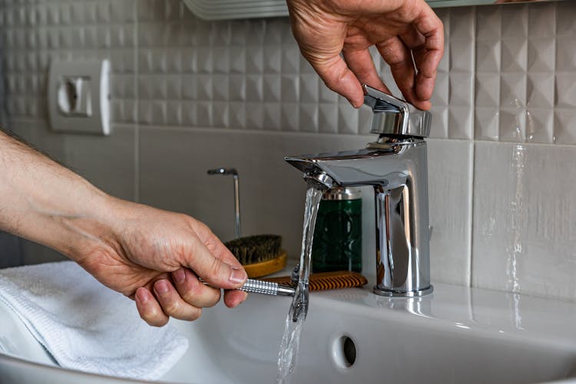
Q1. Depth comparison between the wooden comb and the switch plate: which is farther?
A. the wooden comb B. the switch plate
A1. B. the switch plate

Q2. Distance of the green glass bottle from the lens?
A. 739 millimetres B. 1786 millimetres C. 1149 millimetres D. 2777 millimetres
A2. C. 1149 millimetres

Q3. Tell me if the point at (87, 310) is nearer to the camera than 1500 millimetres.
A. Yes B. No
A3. A. Yes

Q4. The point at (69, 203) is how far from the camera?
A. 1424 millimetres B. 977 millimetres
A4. B. 977 millimetres

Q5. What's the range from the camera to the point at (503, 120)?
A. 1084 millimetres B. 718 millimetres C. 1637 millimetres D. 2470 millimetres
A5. A. 1084 millimetres

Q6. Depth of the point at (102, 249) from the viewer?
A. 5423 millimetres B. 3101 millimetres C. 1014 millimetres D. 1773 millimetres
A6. C. 1014 millimetres

